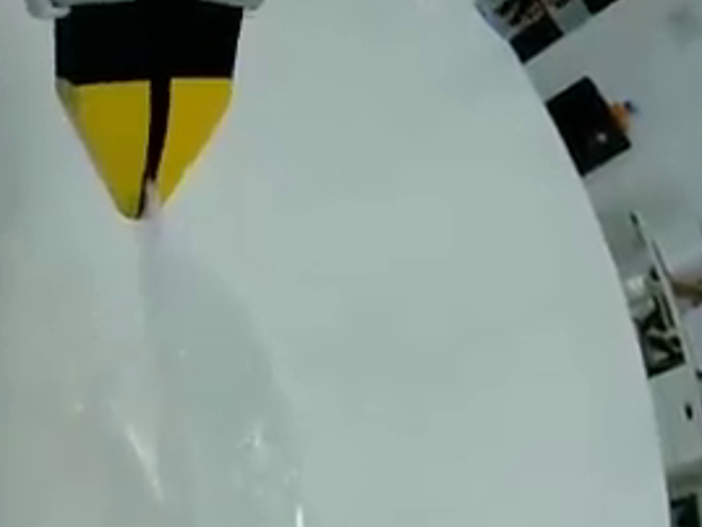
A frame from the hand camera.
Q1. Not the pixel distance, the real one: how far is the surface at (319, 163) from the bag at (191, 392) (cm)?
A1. 22.0cm or so.

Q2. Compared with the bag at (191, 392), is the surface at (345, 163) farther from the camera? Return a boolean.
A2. true

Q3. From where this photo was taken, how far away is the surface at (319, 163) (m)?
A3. Approximately 0.403m.

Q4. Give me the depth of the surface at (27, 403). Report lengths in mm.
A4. Roughly 175mm.

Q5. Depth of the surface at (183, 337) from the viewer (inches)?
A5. The surface at (183, 337) sits about 9.6in away.

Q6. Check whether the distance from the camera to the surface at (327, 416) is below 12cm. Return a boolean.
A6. false

